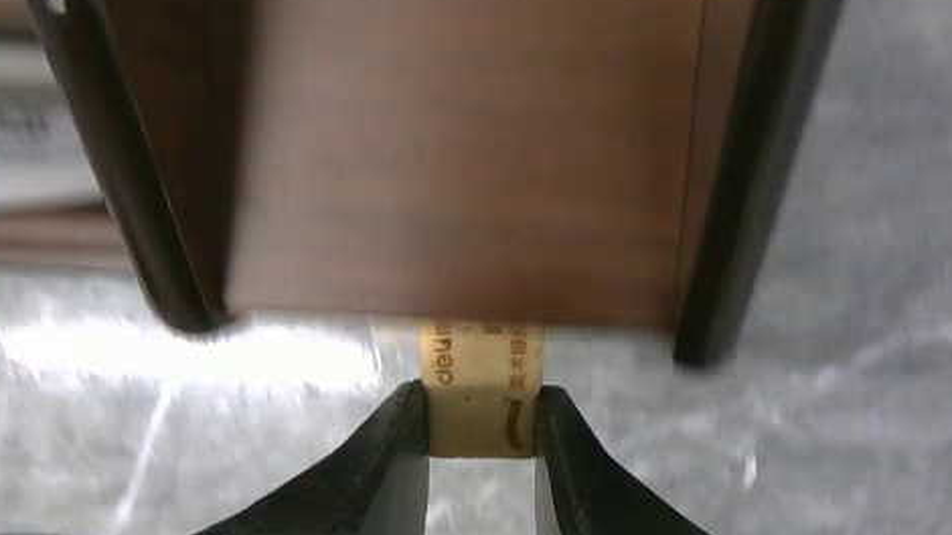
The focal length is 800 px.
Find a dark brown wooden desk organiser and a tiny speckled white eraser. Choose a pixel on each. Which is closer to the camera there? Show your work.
Dark brown wooden desk organiser: pixel (487, 71), depth ≈ 11.0 cm
Tiny speckled white eraser: pixel (483, 369), depth ≈ 13.8 cm
Depths: 11.0 < 13.8
Answer: dark brown wooden desk organiser
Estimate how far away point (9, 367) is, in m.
0.22
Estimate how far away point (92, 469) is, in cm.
22.6
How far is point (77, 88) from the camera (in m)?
0.09
